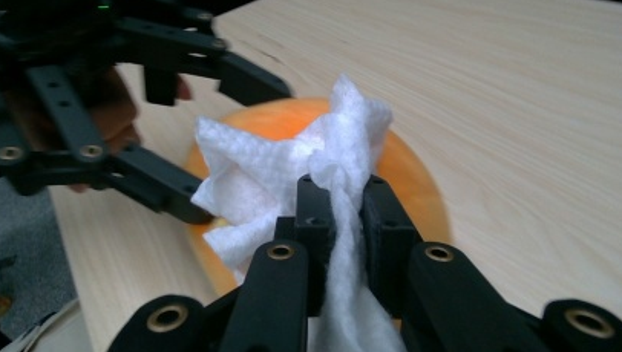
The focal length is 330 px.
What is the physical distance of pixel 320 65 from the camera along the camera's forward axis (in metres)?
0.372

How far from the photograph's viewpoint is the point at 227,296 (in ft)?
0.229

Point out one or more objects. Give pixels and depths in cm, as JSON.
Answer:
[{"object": "white wipe", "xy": [288, 181], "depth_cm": 11.0}]

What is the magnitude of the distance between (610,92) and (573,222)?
0.510 ft

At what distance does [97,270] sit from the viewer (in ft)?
0.735

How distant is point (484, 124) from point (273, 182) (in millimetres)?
231

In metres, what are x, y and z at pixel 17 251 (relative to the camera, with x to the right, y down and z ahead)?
(-0.985, 0.255, 1.096)

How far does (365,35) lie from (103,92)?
12.59 inches

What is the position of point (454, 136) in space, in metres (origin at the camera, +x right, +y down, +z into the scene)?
(0.116, -0.032, 0.270)

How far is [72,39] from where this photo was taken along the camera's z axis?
0.475 ft

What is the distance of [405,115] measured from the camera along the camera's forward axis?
0.295 meters

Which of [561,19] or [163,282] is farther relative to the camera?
[561,19]

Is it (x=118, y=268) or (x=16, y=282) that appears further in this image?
(x=16, y=282)

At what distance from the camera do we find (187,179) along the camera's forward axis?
0.108 meters

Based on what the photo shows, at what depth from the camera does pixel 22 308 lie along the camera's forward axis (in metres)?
0.960

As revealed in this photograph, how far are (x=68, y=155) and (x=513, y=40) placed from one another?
0.413 meters

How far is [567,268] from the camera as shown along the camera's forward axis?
0.188 m

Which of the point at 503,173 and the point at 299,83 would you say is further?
the point at 299,83
